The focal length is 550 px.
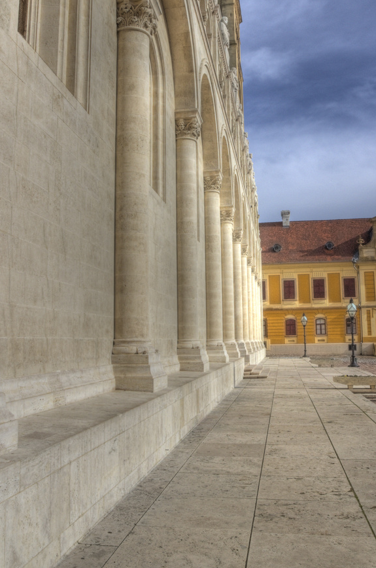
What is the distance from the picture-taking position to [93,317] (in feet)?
25.8

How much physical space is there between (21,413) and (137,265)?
3.80 metres

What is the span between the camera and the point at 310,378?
21713 mm

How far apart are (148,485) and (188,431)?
134 inches

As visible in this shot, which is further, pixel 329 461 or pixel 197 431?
pixel 197 431

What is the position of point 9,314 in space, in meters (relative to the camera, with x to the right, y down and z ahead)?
(-1.73, 0.29, 5.37)

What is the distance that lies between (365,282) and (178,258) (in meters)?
42.7

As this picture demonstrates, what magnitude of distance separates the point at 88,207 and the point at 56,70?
6.12 feet

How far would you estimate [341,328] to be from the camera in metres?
54.0

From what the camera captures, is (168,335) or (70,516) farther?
(168,335)

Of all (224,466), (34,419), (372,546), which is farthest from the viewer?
(224,466)

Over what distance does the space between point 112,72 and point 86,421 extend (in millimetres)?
6209

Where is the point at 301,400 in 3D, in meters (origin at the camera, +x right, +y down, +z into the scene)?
(2.85, 2.92, 14.13)

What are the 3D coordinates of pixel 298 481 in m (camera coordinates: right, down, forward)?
(1.22, 2.18, 6.24)

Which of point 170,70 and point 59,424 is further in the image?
point 170,70

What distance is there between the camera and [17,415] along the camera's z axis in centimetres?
539

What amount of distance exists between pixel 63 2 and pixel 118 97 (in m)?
1.83

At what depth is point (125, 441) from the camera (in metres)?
5.87

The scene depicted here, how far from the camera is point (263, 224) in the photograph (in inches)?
2450

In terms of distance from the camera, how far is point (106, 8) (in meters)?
8.90

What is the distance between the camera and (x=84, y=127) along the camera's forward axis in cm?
765

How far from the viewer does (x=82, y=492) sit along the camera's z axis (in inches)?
183

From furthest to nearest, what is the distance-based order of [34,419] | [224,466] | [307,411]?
[307,411], [224,466], [34,419]
